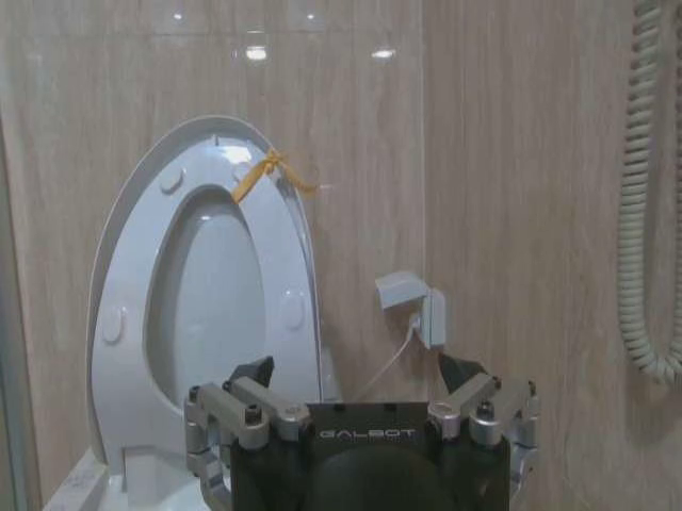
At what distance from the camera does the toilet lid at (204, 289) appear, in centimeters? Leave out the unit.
62.5
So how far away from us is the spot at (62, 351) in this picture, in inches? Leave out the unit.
35.5
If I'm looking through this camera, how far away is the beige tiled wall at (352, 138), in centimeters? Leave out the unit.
91.0
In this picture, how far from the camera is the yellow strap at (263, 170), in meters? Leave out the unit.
0.602
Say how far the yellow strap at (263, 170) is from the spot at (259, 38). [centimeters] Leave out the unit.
39.2
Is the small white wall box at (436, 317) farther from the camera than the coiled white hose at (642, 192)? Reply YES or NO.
YES
